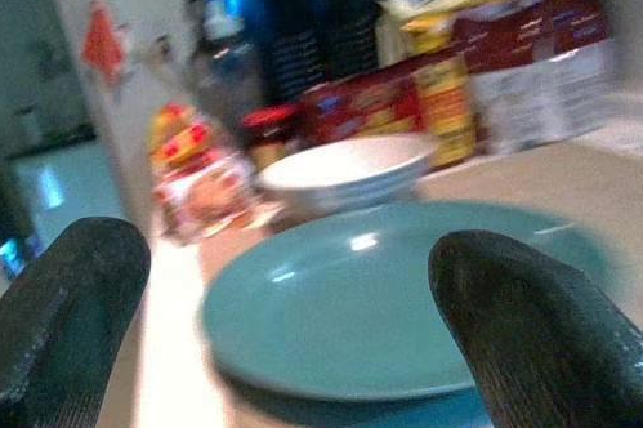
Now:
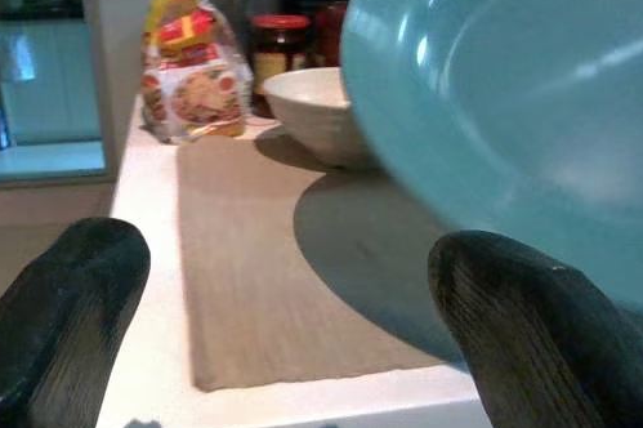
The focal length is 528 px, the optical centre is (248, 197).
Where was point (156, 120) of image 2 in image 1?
[174, 226]
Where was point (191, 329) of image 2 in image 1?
[230, 407]
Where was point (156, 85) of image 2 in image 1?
[167, 197]
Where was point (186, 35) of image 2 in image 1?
[186, 147]
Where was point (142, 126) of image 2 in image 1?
[162, 235]
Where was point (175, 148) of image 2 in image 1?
[196, 248]
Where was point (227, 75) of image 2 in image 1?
[229, 173]
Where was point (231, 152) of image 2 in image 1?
[246, 241]
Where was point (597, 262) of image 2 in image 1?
hidden
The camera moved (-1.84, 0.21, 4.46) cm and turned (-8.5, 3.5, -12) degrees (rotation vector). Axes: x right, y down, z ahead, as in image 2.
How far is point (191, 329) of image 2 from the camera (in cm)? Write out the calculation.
Match in image 1: (230, 407)
Lens distortion: small
Corrected for the turn = (230, 407) rotated by (8.5, -3.5, 12) degrees = (166, 311)
Shift in x = 166 − 191 = -25 px
Pixels from centre = 166 − 248 = -82 px
Depth = (focal length × move right − pixels from centre × move ahead) ÷ shift = (528 × (-1.84) − (-82) × 4.46) ÷ (-25) = (-971.52 − (-365.72)) ÷ (-25) = -605.8 ÷ (-25) = 24.2 cm
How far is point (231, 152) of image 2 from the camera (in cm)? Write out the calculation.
Match in image 1: (246, 241)
Lens distortion: small
Corrected for the turn = (246, 241) rotated by (8.5, -3.5, 12) degrees = (213, 158)
Shift in x = 213 − 231 = -18 px
Pixels from centre = 213 − 248 = -35 px
Depth = (focal length × move right − pixels from centre × move ahead) ÷ shift = (528 × (-1.84) − (-35) × 4.46) ÷ (-18) = (-971.52 − (-156.1)) ÷ (-18) = -815.42 ÷ (-18) = 45.3 cm
